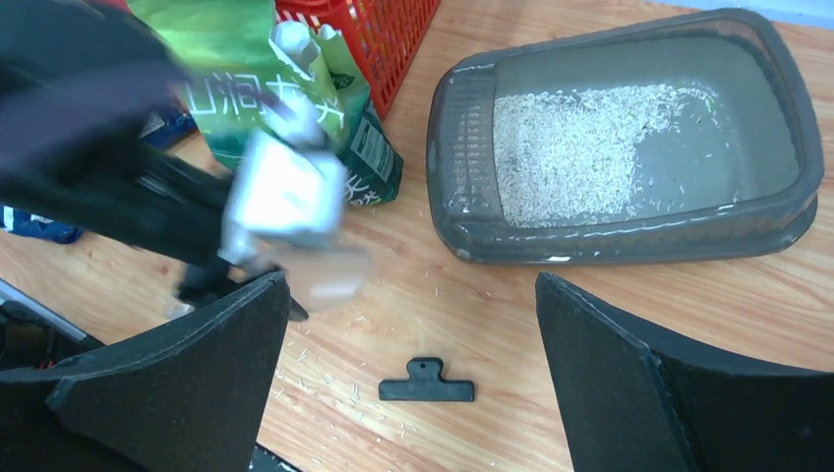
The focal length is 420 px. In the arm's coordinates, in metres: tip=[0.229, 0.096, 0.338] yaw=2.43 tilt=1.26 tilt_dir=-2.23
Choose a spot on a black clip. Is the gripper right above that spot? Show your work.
Black clip: pixel (427, 387)
Where the gripper would land: (463, 361)
Gap right in the picture ≈ -0.038 m
Gap up in the picture ≈ -0.026 m
Picture right, in the arm's axes = (cos(yaw), sin(yaw)) = (cos(2.43), sin(2.43)) = (-0.757, 0.653)
Picture up, in the arm's axes = (-sin(yaw), cos(yaw)) = (-0.653, -0.757)
Move = gap right × picture right + gap up × picture up = -0.038 × (-0.757, 0.653) + (-0.026) × (-0.653, -0.757) = (0.046, -0.005) m
Goal = tip + move = (0.229, 0.096) + (0.046, -0.005) = (0.275, 0.091) m
Distance to move = √(0.046² + (-0.005)²) = 0.046 m
Lined up (within 0.02 m)? 0.046 ≥ 0.02, so no
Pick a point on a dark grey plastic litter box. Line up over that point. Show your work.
Dark grey plastic litter box: pixel (685, 226)
Where the gripper would land: (463, 361)
Gap right in the picture ≈ 0.200 m
Gap up in the picture ≈ 0.099 m
Picture right, in the arm's axes = (cos(yaw), sin(yaw)) = (cos(2.43), sin(2.43)) = (-0.757, 0.653)
Picture up, in the arm's axes = (-sin(yaw), cos(yaw)) = (-0.653, -0.757)
Move = gap right × picture right + gap up × picture up = 0.200 × (-0.757, 0.653) + 0.099 × (-0.653, -0.757) = (-0.216, 0.056) m
Goal = tip + move = (0.229, 0.096) + (-0.216, 0.056) = (0.013, 0.152) m
Distance to move = √((-0.216)² + 0.056²) = 0.223 m
Lined up before the move (within 0.02 m)? 0.223 ≥ 0.02, so no
